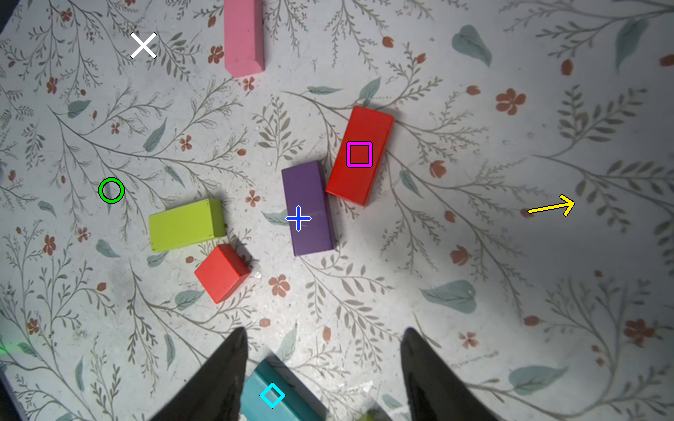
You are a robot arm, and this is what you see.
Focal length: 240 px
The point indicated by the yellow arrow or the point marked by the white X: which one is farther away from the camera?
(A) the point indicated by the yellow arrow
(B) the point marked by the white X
B
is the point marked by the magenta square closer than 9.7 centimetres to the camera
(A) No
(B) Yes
A
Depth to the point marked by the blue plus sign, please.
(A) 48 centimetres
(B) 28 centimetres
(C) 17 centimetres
C
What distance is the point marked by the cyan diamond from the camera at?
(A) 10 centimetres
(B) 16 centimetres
B
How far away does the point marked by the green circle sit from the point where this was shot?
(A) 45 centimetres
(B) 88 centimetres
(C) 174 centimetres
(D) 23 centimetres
D
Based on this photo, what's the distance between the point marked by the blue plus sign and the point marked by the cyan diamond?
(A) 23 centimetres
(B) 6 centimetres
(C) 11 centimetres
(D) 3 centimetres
C
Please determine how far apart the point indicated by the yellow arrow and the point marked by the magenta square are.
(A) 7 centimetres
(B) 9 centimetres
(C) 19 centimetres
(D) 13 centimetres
D
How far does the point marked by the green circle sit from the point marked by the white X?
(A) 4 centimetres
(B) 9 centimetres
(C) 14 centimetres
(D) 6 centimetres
C
